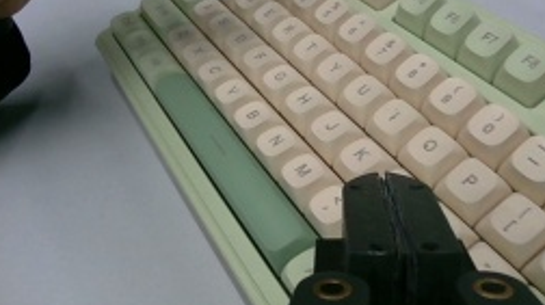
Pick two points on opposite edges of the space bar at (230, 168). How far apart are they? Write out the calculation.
Physical size ≈ 1.7 cm
Edge pixels: (214, 181), (250, 153)
Apparent size = √((250 - 214)² + (181 - 153)²) = 46 px
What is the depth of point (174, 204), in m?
0.206
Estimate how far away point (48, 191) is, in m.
0.228
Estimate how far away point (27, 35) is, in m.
0.322
